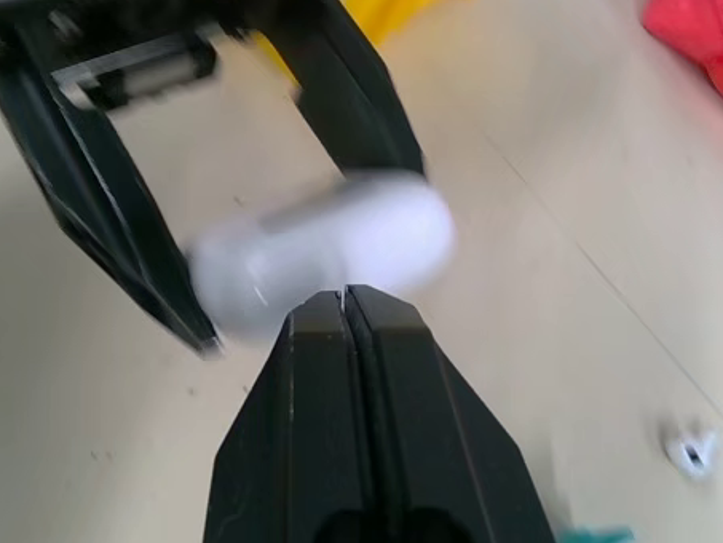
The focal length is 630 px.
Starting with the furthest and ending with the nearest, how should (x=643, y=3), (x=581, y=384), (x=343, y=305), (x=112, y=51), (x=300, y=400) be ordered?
1. (x=643, y=3)
2. (x=581, y=384)
3. (x=112, y=51)
4. (x=343, y=305)
5. (x=300, y=400)

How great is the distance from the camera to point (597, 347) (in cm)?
28.3

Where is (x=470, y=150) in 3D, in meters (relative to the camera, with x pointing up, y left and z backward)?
(0.057, -0.050, -0.298)

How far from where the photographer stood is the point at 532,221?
29.7cm

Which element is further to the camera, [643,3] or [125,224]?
[643,3]

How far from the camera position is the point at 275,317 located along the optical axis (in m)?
0.114

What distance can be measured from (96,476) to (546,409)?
0.565 ft

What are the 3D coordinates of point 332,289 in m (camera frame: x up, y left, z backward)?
(-0.003, 0.006, -0.117)

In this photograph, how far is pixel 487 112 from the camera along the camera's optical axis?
1.023 ft

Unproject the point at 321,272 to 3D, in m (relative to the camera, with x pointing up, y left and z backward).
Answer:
(0.000, 0.008, -0.116)

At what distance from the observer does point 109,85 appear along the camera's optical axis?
0.445 feet

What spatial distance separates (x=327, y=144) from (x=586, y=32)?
0.273 metres

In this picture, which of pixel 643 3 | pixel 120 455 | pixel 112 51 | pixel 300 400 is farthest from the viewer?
pixel 643 3

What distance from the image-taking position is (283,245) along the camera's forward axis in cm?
11.4

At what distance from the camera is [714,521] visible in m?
0.269

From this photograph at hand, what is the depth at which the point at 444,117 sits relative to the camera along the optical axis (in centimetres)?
29.9

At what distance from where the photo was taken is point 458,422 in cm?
6.7

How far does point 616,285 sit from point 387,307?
243mm

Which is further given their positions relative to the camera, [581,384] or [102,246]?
[581,384]

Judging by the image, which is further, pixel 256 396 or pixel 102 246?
pixel 102 246

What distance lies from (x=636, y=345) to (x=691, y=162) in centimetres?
12.9

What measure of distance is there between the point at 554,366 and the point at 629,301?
60 millimetres

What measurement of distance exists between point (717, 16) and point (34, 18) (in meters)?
0.385
